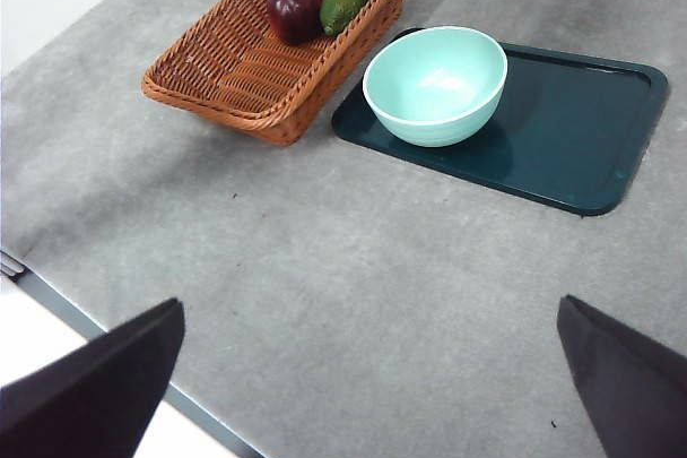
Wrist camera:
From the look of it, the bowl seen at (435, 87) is 472 millimeters from the camera.
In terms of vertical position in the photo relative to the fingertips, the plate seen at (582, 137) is further up.
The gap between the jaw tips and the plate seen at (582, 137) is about 346 millimeters.
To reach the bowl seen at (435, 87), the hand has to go right.
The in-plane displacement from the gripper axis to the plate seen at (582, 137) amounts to 172 millimeters to the right and 37 millimeters down.
